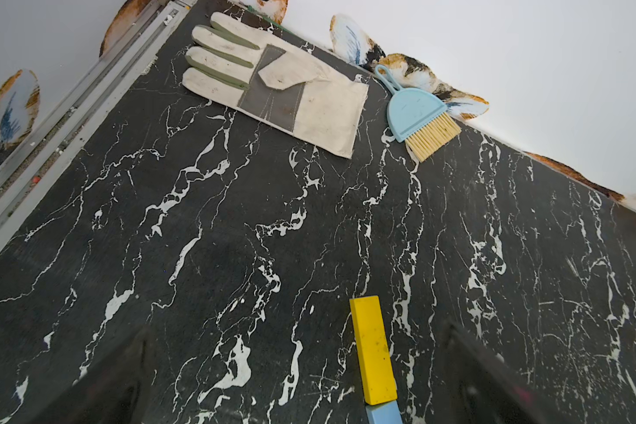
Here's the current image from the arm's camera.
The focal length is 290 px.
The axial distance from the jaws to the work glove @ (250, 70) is 36 cm.
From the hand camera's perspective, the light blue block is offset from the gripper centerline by 23 cm down.
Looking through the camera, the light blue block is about 28 cm away.
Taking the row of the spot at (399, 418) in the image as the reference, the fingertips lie above it.
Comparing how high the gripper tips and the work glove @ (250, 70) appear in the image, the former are lower.
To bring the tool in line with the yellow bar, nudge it right.
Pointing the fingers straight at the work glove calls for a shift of 7 cm to the left and 3 cm up.
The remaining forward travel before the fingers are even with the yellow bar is 14 cm.
